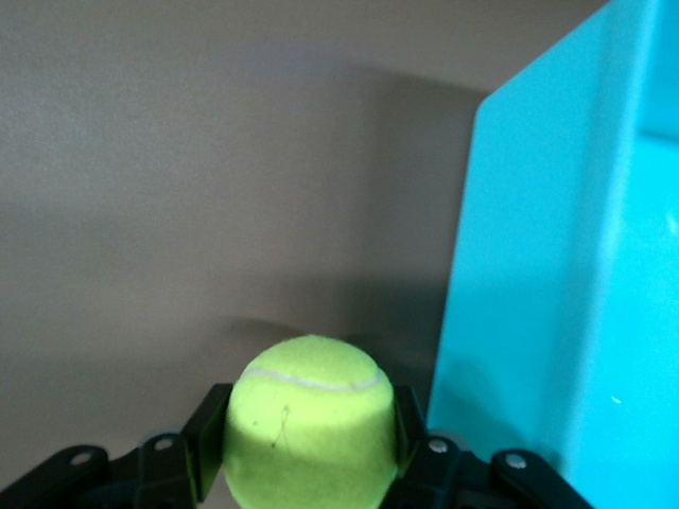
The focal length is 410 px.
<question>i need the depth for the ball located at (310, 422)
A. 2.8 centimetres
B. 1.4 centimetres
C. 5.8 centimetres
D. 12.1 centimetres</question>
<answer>D.</answer>
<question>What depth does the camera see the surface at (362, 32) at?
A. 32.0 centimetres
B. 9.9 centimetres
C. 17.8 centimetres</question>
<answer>C.</answer>
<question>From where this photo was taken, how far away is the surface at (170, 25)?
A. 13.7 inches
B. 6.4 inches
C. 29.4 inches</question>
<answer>B.</answer>
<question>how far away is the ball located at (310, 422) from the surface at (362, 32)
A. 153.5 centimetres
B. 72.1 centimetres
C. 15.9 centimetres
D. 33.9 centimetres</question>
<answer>C.</answer>
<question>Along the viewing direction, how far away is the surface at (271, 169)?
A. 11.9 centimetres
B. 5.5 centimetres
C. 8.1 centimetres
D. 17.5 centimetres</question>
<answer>D.</answer>
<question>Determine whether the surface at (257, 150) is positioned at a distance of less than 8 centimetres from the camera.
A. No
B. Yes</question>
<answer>A.</answer>
